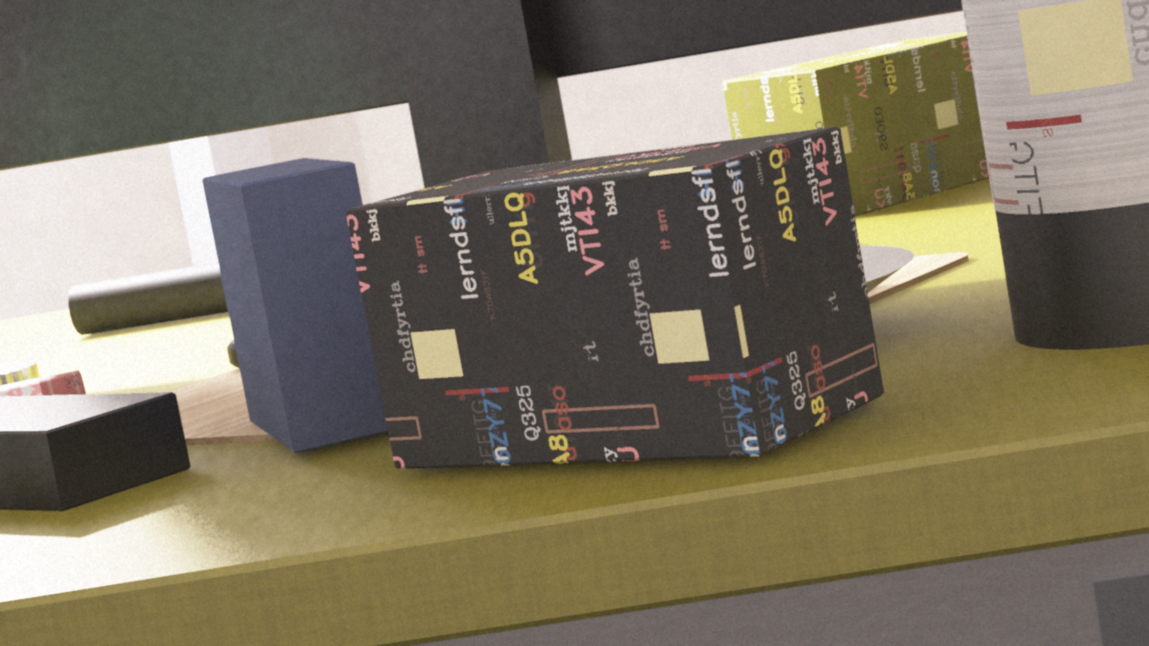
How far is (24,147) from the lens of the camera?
1090 millimetres

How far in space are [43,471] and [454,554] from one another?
0.184 metres

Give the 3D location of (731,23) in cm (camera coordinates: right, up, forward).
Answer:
(6.1, 11.6, 97.0)

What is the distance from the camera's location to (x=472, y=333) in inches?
26.82

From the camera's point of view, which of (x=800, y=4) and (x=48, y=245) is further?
(x=48, y=245)

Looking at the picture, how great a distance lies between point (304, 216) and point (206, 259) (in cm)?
219.6

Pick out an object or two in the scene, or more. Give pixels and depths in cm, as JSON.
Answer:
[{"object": "monitor", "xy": [358, 63], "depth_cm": 102.8}]

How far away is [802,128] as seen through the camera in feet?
3.764

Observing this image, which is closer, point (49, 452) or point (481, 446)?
point (481, 446)

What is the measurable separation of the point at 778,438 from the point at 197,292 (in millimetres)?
613

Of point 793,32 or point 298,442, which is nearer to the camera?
point 298,442

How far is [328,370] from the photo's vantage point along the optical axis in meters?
0.766

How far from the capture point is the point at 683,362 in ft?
2.108

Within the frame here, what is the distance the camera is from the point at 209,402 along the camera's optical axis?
91.0 cm

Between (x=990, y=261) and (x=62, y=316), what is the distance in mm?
611

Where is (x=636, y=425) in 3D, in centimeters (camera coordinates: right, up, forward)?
(1.6, -2.7, 65.6)

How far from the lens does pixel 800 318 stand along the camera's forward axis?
0.654 meters

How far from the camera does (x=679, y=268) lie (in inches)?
25.08
